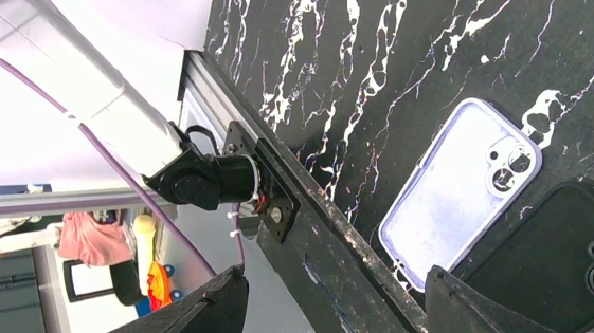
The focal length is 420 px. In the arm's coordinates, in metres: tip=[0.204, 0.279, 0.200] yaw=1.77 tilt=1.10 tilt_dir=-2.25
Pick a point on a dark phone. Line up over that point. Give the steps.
Dark phone: at (577, 259)
Spot straight below the gripper: (558, 230)
Gap right in the image ≈ 0.012 m
Gap up in the image ≈ -0.018 m
Image right, in the arm's axes = (cos(yaw), sin(yaw)) = (cos(1.77), sin(1.77)) = (-0.198, 0.980)
Image up, in the arm's axes = (-sin(yaw), cos(yaw)) = (-0.980, -0.198)
Move = gap right * image right + gap up * image up = 0.012 * (-0.198, 0.980) + (-0.018) * (-0.980, -0.198) = (0.015, 0.015) m
New position = tip + move = (0.204, 0.279) + (0.015, 0.015) = (0.219, 0.294) m
Length of the move = sqrt(0.015^2 + 0.015^2) = 0.021 m
Already lined up (within 0.02 m)? 0.021 >= 0.02, so no
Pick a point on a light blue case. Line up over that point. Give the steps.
Light blue case: at (481, 161)
Spot straight below the gripper: (558, 230)
Gap right in the image ≈ -0.057 m
Gap up in the image ≈ 0.044 m
Image right, in the arm's axes = (cos(yaw), sin(yaw)) = (cos(1.77), sin(1.77)) = (-0.198, 0.980)
Image up, in the arm's axes = (-sin(yaw), cos(yaw)) = (-0.980, -0.198)
Move = gap right * image right + gap up * image up = -0.057 * (-0.198, 0.980) + 0.044 * (-0.980, -0.198) = (-0.032, -0.065) m
New position = tip + move = (0.204, 0.279) + (-0.032, -0.065) = (0.172, 0.214) m
Length of the move = sqrt((-0.032)^2 + (-0.065)^2) = 0.072 m
Already lined up (within 0.02 m)? 0.072 >= 0.02, so no
